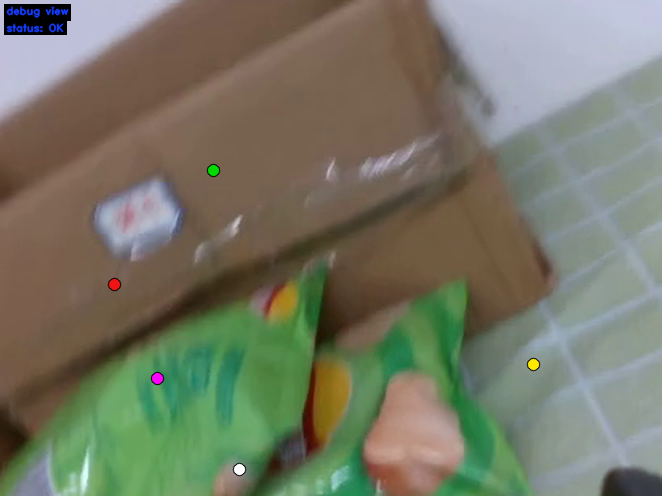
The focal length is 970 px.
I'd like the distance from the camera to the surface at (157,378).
0.40 m or so.
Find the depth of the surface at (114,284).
I'd say 0.45 m.
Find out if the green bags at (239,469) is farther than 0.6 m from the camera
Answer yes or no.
No.
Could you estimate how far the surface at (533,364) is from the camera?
The surface at (533,364) sits about 0.46 m away.
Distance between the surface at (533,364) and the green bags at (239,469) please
About 0.17 m, straight-line.
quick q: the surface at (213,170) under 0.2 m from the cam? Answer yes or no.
No.
